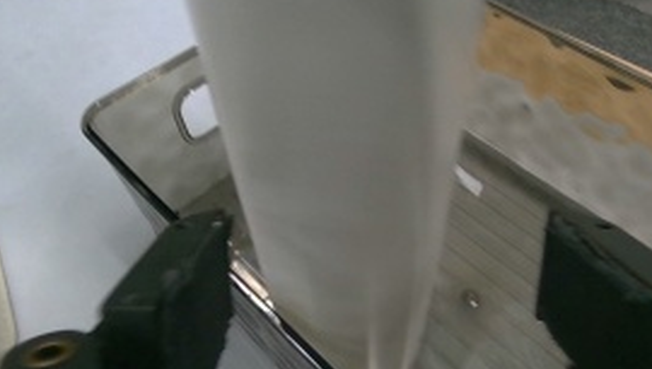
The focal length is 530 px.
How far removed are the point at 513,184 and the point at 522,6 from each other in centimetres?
131.0

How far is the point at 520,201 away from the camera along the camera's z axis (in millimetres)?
243

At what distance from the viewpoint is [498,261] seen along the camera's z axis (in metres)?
0.23

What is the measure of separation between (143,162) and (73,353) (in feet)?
0.48

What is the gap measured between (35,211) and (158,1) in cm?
17.4

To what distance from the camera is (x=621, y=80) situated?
18.8 cm

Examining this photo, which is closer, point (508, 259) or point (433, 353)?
point (433, 353)

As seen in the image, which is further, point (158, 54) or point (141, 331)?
point (158, 54)

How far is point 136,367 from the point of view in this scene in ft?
0.22

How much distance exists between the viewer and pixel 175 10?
1.175ft

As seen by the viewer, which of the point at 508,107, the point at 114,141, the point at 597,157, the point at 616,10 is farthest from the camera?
the point at 616,10

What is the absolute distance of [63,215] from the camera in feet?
0.85

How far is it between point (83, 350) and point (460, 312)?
17.4 cm

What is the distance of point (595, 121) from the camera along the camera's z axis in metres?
0.21

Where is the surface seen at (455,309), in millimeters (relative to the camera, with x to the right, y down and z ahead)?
(54, 52, 214)

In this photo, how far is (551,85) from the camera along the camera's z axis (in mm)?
214

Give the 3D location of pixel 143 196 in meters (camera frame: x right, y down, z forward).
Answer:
(-0.059, 0.004, 0.171)
